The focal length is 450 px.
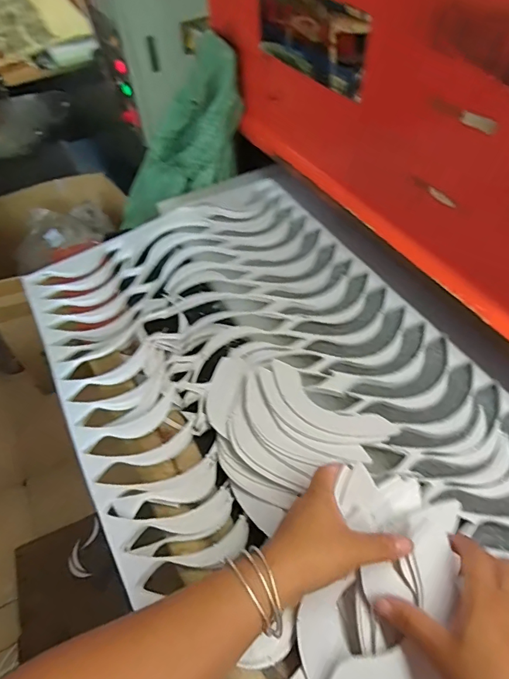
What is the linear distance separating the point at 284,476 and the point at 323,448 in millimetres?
55

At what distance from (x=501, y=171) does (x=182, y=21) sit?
3.419ft

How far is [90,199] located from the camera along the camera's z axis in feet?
6.096

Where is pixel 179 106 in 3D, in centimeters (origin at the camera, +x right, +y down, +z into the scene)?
(-14.4, -45.0, 86.3)

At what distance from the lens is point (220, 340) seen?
0.628m

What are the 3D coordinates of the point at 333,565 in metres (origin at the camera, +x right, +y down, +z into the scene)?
(0.063, 0.180, 0.355)

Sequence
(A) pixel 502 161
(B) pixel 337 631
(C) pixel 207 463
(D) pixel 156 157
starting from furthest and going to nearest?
(D) pixel 156 157 > (C) pixel 207 463 > (A) pixel 502 161 > (B) pixel 337 631

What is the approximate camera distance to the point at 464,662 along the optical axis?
317mm

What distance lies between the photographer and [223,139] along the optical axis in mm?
871

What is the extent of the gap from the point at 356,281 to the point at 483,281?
19.5 cm

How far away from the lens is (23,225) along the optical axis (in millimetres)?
1742

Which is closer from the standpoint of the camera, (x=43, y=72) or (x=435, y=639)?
(x=435, y=639)

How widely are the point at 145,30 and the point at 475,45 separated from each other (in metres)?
1.010

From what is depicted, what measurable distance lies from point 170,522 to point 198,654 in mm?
172

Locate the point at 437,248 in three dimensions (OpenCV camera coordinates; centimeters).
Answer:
(23.2, -11.5, 56.5)

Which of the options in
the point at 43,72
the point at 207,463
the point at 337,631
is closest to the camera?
the point at 337,631

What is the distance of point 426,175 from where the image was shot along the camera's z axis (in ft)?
1.794

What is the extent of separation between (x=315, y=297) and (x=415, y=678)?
46.2cm

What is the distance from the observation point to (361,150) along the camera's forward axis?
633mm

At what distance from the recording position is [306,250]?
747 mm

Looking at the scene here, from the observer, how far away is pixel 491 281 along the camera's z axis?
1.721ft

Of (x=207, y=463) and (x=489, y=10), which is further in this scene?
(x=207, y=463)

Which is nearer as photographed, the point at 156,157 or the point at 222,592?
the point at 222,592
